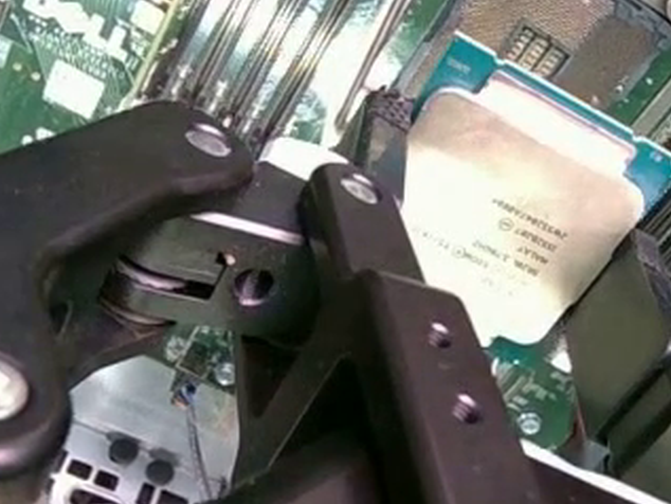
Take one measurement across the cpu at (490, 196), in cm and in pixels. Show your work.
True size ≈ 4.2 cm
Edge pixels: (406, 147), (605, 264)
Size in pixels = sqrt((605 - 406)^2 + (264 - 147)^2) = 231 px
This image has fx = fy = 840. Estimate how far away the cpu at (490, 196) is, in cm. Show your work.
Depth = focal length * true size / size in pixels = 840 * 4.2 / 231 = 15.3 cm
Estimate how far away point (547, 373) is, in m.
0.271
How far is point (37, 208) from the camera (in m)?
0.080
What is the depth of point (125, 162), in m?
0.094
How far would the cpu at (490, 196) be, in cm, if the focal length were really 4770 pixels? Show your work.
Depth = focal length * true size / size in pixels = 4770 * 4.2 / 231 = 86.7 cm
